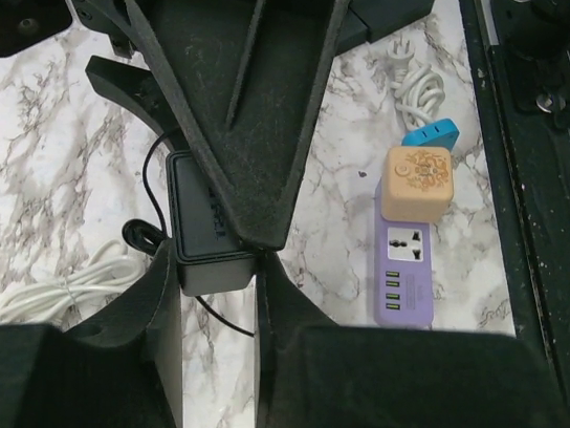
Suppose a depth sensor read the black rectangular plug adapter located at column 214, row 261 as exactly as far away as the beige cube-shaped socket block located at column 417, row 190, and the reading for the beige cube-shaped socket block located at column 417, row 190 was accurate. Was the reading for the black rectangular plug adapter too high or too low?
Too high.
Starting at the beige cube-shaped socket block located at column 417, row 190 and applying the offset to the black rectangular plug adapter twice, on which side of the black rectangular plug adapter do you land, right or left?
Left.
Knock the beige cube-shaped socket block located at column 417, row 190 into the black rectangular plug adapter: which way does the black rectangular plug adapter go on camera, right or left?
Left.
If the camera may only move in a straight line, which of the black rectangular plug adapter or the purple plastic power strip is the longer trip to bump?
The purple plastic power strip.
